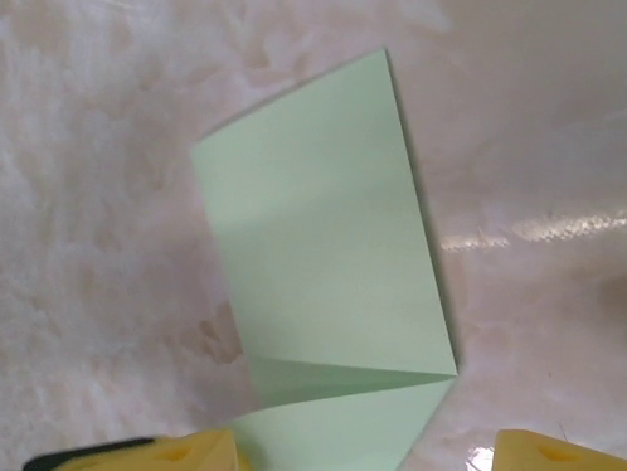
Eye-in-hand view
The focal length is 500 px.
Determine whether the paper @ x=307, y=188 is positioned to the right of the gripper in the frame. no
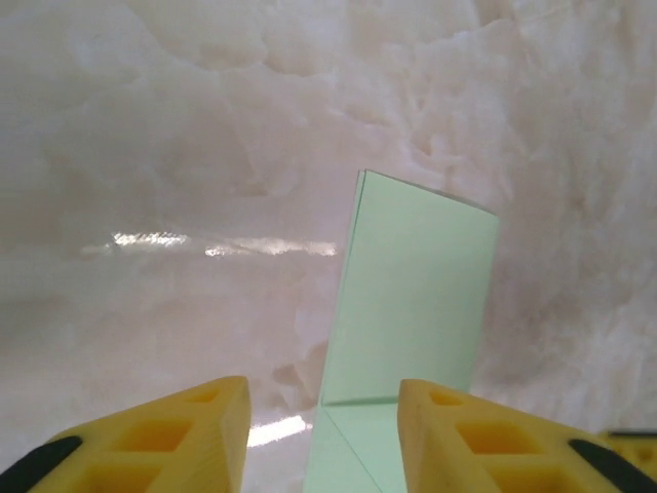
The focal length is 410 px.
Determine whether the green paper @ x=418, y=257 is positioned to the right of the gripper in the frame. yes
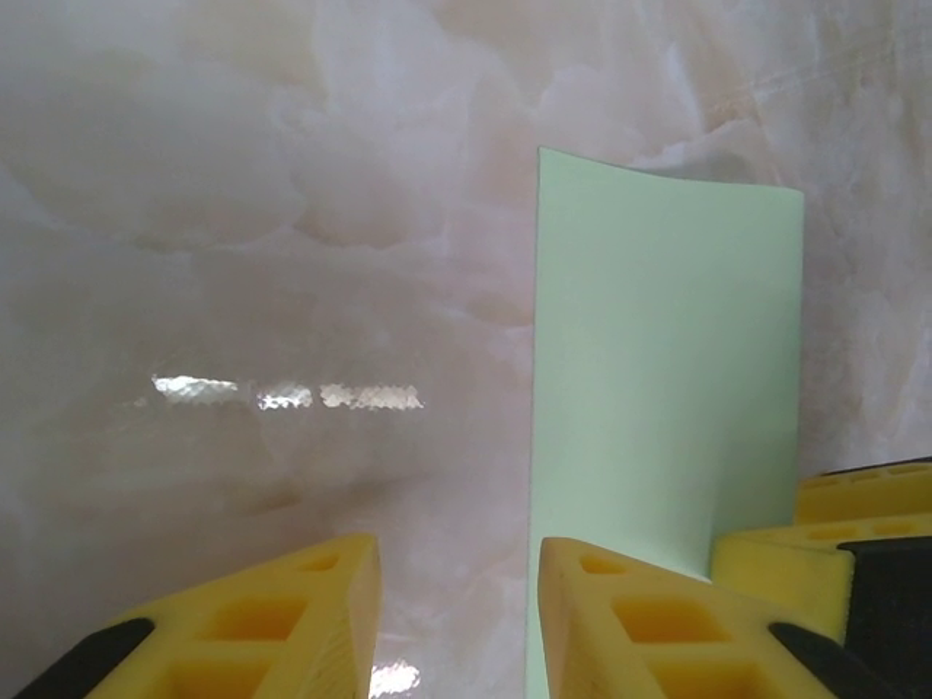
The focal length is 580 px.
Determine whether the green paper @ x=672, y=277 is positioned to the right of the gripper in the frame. yes
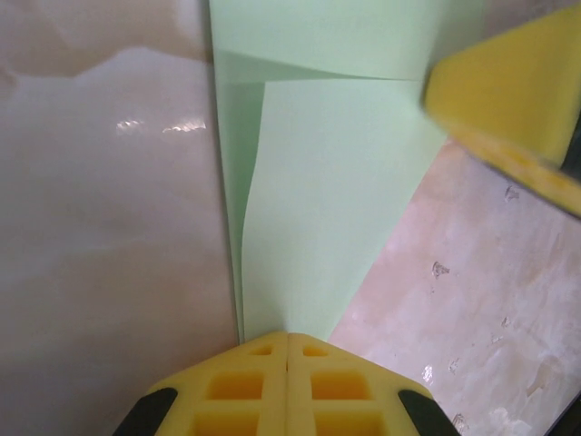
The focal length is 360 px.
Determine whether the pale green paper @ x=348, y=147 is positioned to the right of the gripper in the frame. yes
